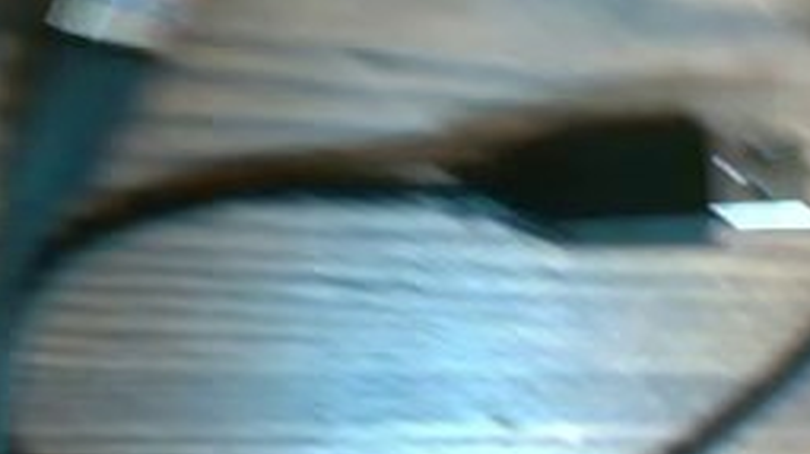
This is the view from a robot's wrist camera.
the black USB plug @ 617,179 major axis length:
5.1 cm
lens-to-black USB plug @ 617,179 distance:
14.8 cm
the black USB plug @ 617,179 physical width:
1.9 cm
